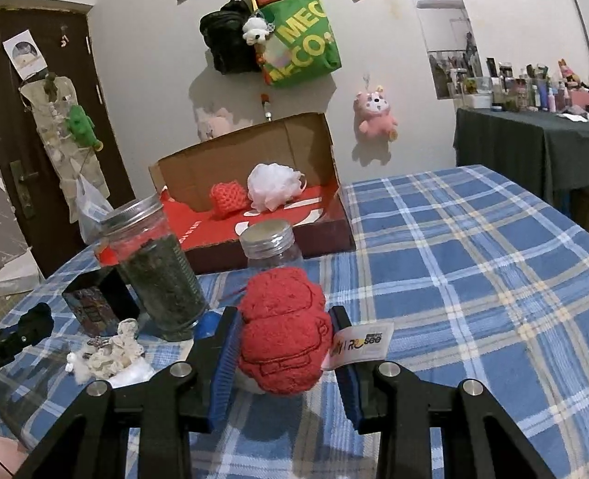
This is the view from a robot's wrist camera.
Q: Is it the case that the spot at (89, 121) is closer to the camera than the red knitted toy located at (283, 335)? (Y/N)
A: N
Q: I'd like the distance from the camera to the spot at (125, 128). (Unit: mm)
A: around 1378 millimeters
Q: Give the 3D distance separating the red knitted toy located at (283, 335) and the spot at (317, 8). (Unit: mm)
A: around 1252 millimeters
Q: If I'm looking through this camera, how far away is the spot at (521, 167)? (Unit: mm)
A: around 702 millimeters
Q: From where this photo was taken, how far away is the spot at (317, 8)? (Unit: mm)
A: around 881 millimeters
